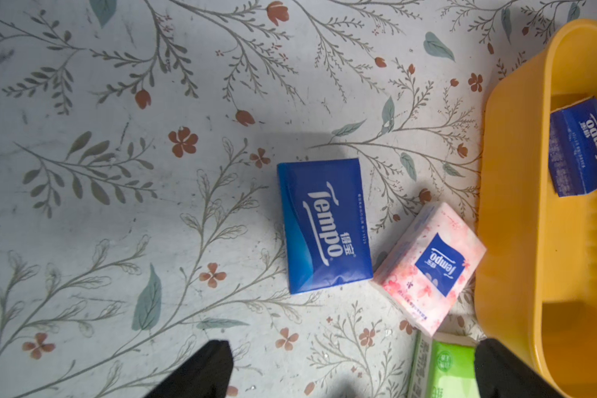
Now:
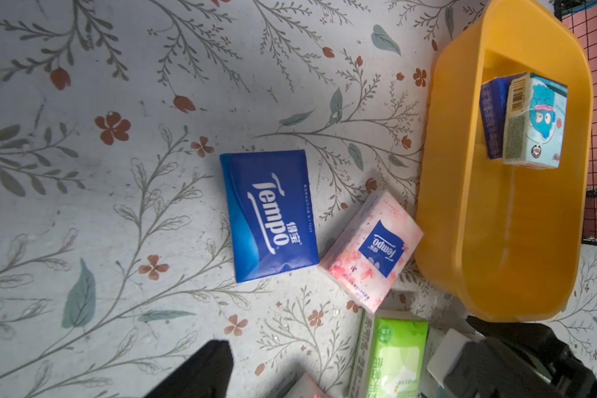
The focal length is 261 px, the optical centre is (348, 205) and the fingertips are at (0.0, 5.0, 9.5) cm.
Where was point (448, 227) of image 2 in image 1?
[519, 252]
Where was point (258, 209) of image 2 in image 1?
[313, 218]
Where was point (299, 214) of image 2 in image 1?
[352, 225]
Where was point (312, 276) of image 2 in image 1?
[363, 291]
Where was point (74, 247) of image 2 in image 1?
[145, 253]
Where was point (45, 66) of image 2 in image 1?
[132, 89]
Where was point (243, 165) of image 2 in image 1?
[299, 174]
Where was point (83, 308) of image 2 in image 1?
[150, 311]
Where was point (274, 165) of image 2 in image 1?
[329, 174]
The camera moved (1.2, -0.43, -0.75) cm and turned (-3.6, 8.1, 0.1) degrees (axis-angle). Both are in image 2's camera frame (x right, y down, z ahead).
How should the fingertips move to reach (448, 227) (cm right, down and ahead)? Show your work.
Same point in image 1: (519, 252)
Lens distortion: small
Without the rotation = (519, 252) rotated by (3.6, -8.1, -0.1) degrees = (469, 232)
Shift in x = 469 − 448 = 21 px
Pixels from centre = 469 − 348 = 121 px
Depth = (focal length × move right − pixels from centre × move ahead) / shift = (261 × 1.2 − 121 × (-0.75)) / 21 = (313.2 − (-90.75)) / 21 = 403.95 / 21 = 19.2 cm
Right of the camera = (x − centre x) × depth / focal length = (448 − 348) × 19.2 / 261 = 7.4 cm
Down from the camera = (y − centre y) × depth / focal length = (227 − 205) × 19.2 / 261 = 1.6 cm
Offset = (right, down, depth) − fingertips = (7.4, 1.6, 19.2) − (0.0, 5.0, 9.5) = (7.4, -3.4, 9.7) cm
If I closed now, would that point be between the fingertips? no
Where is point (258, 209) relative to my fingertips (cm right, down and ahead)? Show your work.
Same point in image 1: (313, 218)
Lens distortion: small
Without the rotation = (313, 218) rotated by (3.6, -8.1, -0.1) degrees = (275, 202)
Shift in x = 275 − 258 = 17 px
Pixels from centre = 275 − 348 = -73 px
Depth = (focal length × move right − pixels from centre × move ahead) / shift = (261 × 1.2 − (-73) × (-0.75)) / 17 = (313.2 − 54.75) / 17 = 258.45 / 17 = 15.2 cm
Right of the camera = (x − centre x) × depth / focal length = (258 − 348) × 15.2 / 261 = -5.2 cm
Down from the camera = (y − centre y) × depth / focal length = (209 − 205) × 15.2 / 261 = 0.2 cm
Offset = (right, down, depth) − fingertips = (-5.2, 0.2, 15.2) − (0.0, 5.0, 9.5) = (-5.2, -4.8, 5.7) cm
If I closed now, would that point be between the fingertips? no
